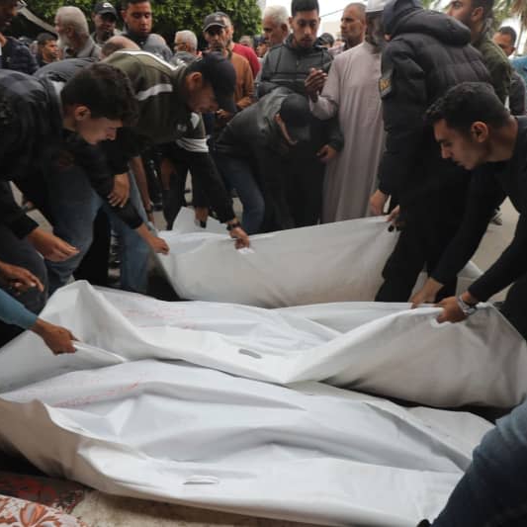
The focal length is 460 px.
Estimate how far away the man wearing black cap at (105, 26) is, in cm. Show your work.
Edges: (99, 2), (103, 44)
Physical span: about 31.0 cm
Apparent span = sqrt((103 - 99)^2 + (44 - 2)^2) = 42 px
Distance from the camera = focal length * physical span / apparent span = 460 * 31.0 / 42 = 339.5 cm
